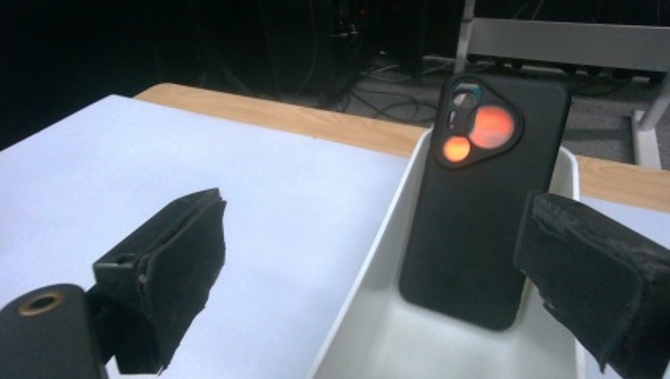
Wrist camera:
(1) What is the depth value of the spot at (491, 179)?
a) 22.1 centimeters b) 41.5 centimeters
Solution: a
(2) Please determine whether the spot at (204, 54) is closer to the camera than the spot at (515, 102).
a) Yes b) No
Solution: b
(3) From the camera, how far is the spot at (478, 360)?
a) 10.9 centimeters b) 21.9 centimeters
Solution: b
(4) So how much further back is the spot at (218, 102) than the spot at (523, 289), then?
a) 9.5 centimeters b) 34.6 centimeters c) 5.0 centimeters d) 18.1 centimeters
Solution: b
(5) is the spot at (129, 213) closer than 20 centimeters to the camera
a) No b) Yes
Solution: a
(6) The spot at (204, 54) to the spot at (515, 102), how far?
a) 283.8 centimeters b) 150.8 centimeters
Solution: b
